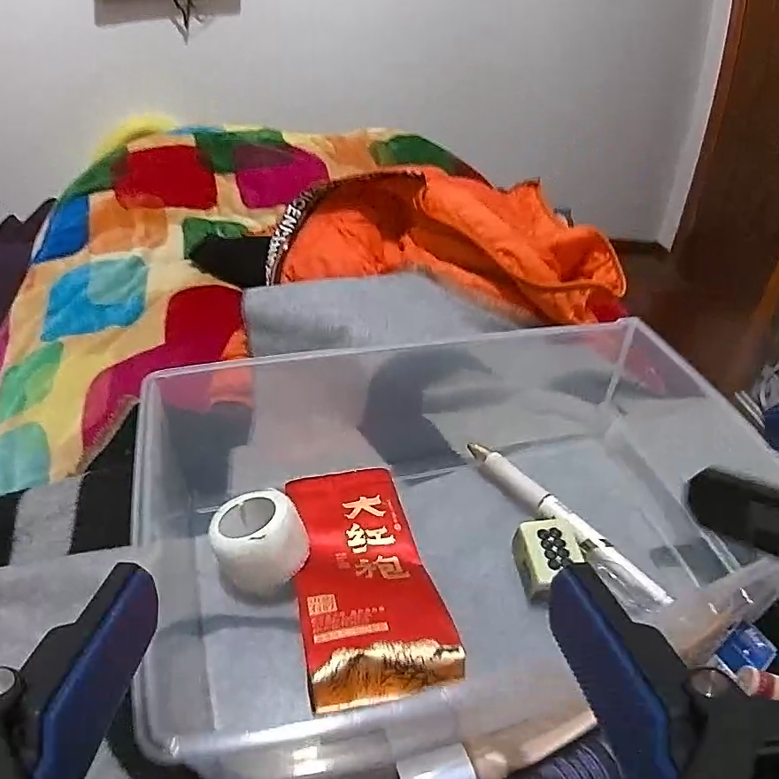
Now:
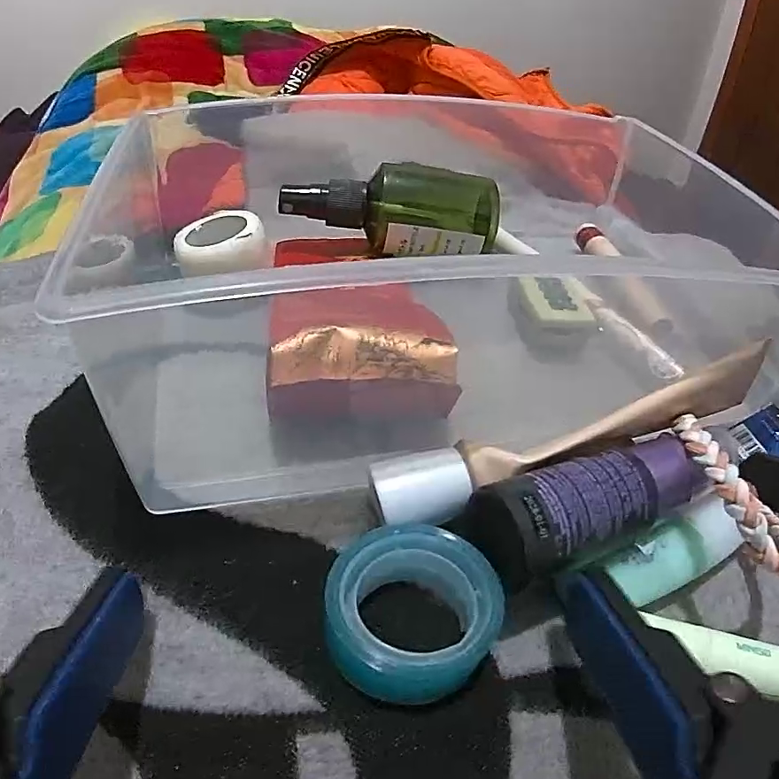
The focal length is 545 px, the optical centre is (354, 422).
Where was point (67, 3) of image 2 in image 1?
[57, 93]
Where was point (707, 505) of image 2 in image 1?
hidden
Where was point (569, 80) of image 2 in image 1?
[554, 155]
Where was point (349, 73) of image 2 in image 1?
[344, 214]
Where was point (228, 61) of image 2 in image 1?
[220, 180]
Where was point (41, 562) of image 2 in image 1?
out of view
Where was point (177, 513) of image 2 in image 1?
out of view
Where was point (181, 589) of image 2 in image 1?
out of view
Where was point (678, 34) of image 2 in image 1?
[658, 96]
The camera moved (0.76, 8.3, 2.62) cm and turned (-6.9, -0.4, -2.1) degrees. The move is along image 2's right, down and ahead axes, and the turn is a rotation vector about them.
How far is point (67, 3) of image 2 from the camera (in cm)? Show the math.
Same point in image 1: (57, 93)
Lens distortion: too large to triangulate
Depth ≈ 104.4 cm
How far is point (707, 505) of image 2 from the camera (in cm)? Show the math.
Same point in image 1: hidden, so can't triangulate
Depth ≈ 13.6 cm
